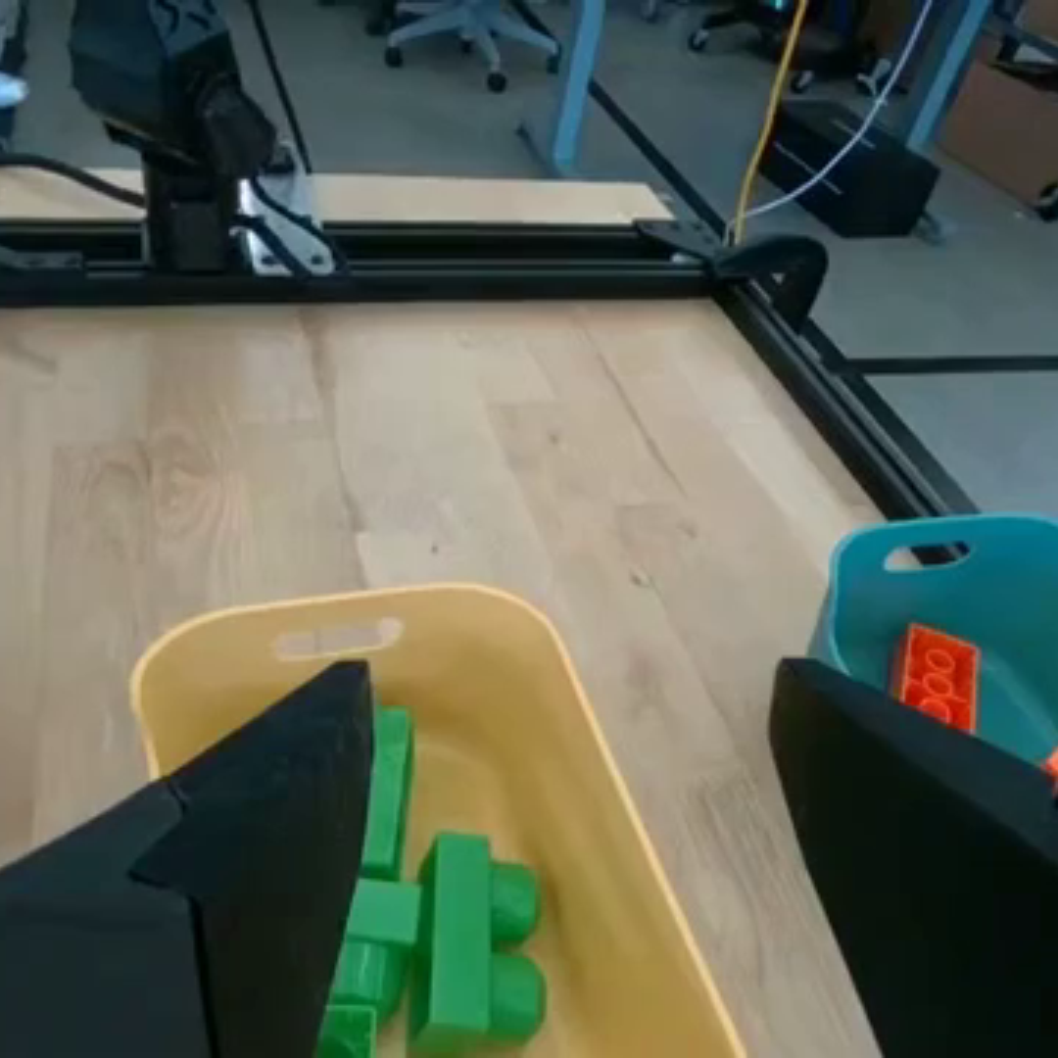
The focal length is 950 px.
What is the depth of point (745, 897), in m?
0.36
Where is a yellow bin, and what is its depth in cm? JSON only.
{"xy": [518, 783], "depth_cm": 35.7}
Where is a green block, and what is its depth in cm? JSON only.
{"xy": [480, 997], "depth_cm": 28.6}
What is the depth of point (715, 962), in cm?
33.8
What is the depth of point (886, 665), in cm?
43.6
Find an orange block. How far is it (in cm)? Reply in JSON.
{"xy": [936, 659], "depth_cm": 41.9}
